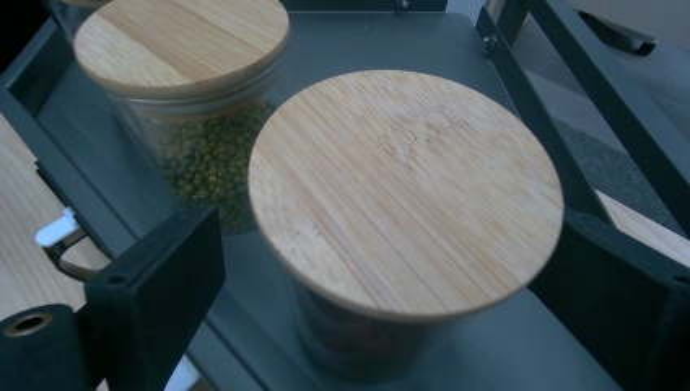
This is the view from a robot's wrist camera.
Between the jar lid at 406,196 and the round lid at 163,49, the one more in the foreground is the jar lid.
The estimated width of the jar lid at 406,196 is 2.5 in.
